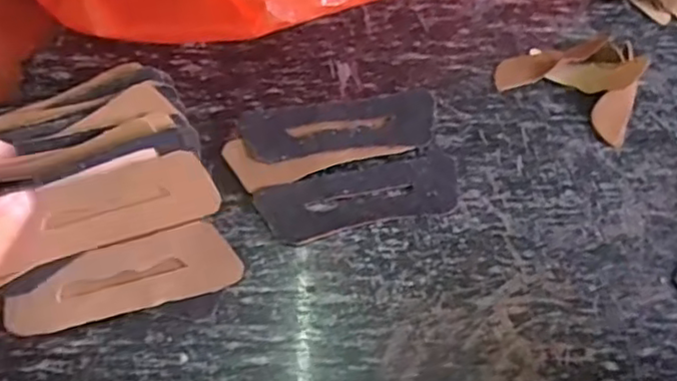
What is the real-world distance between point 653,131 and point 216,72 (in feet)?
0.959

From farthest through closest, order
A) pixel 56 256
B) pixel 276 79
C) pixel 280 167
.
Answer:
pixel 276 79
pixel 280 167
pixel 56 256

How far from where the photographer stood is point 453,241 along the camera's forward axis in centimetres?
38.3

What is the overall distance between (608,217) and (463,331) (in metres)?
0.119

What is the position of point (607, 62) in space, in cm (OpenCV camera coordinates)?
(18.0, -8.5, 43.6)

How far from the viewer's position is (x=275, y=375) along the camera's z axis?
34.2cm

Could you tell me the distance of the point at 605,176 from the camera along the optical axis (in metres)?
0.409

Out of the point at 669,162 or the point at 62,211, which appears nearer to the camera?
the point at 62,211

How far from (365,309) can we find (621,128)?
210 mm

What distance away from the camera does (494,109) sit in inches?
17.10

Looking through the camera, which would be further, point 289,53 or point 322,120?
point 289,53

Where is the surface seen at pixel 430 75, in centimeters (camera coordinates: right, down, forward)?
(6.3, -7.9, 44.8)

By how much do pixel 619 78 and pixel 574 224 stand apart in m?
0.109

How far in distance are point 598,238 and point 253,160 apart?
0.691 feet

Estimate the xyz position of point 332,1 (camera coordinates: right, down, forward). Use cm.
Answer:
(-0.3, -10.5, 36.1)

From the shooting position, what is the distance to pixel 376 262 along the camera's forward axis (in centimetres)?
37.5

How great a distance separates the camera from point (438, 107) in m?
0.435

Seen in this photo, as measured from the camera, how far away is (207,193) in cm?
37.4

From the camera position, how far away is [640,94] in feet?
1.452

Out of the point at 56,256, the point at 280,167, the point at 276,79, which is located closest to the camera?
the point at 56,256

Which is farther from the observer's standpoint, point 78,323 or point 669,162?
point 669,162

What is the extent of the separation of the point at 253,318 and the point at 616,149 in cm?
25.2

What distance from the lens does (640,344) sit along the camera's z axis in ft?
1.166
